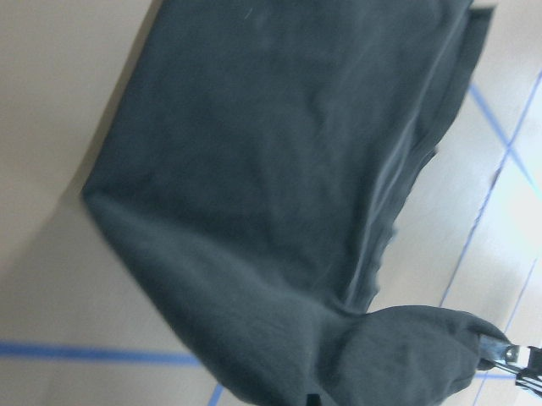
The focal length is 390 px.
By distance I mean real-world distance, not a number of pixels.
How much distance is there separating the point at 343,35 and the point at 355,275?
24.3cm

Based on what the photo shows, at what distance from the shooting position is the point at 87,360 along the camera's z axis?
28.3 centimetres

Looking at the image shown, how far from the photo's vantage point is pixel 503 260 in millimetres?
768

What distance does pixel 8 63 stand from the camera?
211 millimetres

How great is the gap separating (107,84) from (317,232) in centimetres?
23.0

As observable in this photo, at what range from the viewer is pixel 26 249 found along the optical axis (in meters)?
0.239

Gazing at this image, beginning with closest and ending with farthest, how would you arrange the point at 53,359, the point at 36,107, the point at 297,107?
the point at 36,107 → the point at 53,359 → the point at 297,107

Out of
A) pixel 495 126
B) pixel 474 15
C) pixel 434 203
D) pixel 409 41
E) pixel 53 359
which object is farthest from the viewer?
pixel 495 126

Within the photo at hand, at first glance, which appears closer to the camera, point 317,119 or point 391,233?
point 317,119

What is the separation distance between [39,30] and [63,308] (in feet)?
0.564

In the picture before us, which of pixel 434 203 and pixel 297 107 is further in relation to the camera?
pixel 434 203

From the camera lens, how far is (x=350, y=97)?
0.372 meters

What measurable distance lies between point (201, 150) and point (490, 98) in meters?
0.466

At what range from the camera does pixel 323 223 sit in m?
0.392

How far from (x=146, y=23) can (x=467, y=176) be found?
498mm

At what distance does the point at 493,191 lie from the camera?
64.9cm

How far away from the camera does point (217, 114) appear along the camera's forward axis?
28.8 cm

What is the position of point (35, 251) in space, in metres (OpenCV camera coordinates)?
(-0.145, 0.029, 0.243)

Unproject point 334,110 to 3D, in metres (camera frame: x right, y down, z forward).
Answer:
(0.058, -0.087, 0.362)

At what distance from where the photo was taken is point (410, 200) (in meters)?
0.496

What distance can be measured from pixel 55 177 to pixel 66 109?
41 mm

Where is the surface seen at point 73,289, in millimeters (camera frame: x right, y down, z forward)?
(-132, 56, 263)

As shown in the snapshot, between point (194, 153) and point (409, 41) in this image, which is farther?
point (409, 41)
